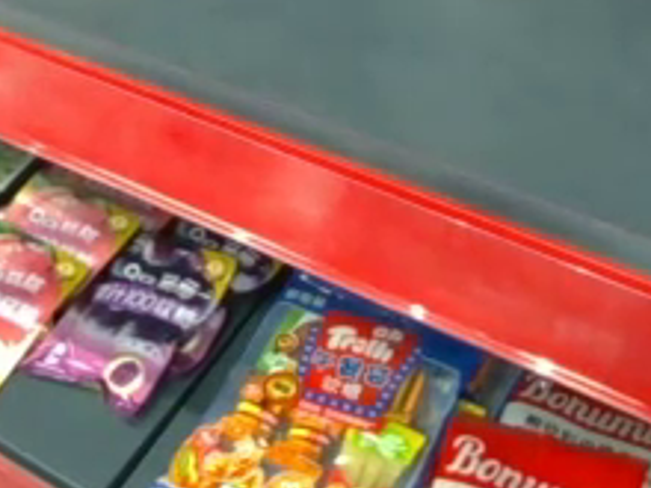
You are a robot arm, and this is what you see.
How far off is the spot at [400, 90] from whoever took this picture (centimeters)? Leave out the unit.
32.4

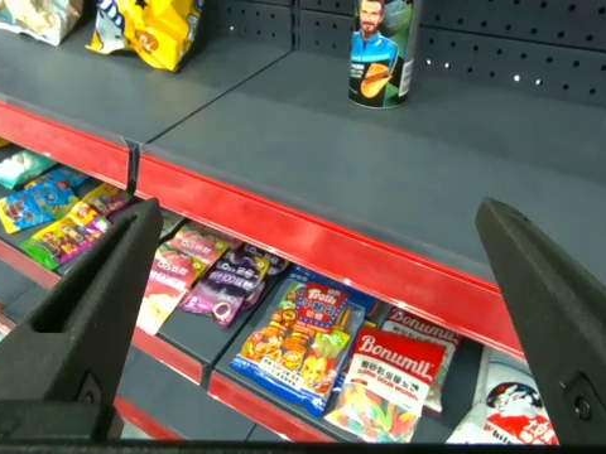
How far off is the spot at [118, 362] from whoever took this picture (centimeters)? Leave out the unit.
9.3

